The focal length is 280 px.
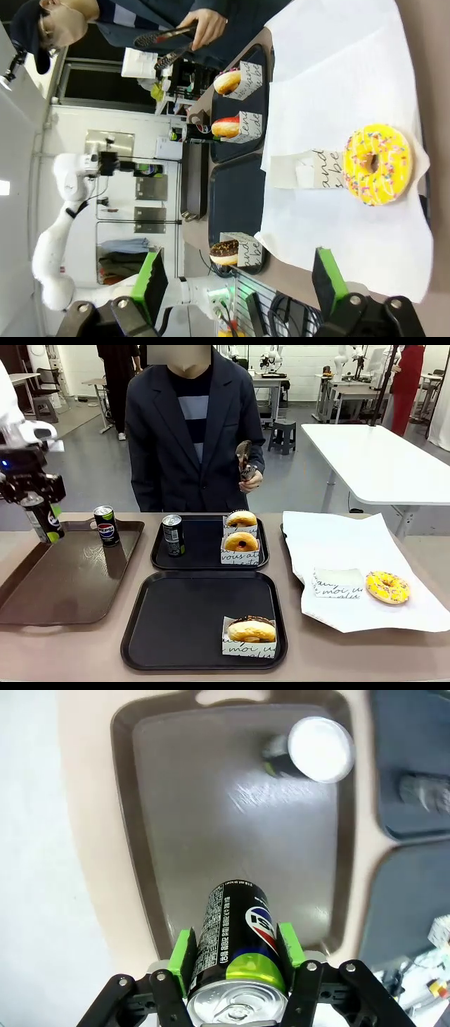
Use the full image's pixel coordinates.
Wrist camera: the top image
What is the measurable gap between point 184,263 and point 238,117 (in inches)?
124.40

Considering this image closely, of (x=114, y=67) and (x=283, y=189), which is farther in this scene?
(x=114, y=67)

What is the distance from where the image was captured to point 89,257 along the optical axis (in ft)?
10.376

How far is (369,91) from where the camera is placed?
12.56 inches

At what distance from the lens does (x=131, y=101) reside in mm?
3609

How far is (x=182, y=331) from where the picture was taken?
3.174 meters

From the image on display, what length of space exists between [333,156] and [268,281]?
0.300 metres

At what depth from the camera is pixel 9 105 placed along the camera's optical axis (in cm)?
207.1

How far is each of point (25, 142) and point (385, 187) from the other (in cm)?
331.3

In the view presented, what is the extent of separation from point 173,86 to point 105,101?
1.653 metres

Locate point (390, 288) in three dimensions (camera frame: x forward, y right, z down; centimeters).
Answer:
(25.7, 19.2, 13.8)

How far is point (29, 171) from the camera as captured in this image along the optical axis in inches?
105.27

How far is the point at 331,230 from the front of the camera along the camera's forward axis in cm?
36.2

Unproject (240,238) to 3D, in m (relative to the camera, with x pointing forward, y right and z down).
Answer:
(0.575, 0.033, 0.149)

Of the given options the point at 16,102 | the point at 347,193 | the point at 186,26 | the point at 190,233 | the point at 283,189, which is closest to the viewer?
the point at 347,193

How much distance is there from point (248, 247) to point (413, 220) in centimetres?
34.6

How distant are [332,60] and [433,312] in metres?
0.376

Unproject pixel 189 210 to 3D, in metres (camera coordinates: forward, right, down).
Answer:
(1.018, -0.133, 0.158)

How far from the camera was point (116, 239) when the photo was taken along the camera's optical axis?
3.201 m

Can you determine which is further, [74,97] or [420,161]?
[74,97]

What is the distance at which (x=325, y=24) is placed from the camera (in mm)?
390

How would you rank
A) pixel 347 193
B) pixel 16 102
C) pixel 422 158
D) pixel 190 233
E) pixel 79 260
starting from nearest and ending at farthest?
pixel 422 158 → pixel 347 193 → pixel 190 233 → pixel 16 102 → pixel 79 260

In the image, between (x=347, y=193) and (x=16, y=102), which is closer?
(x=347, y=193)
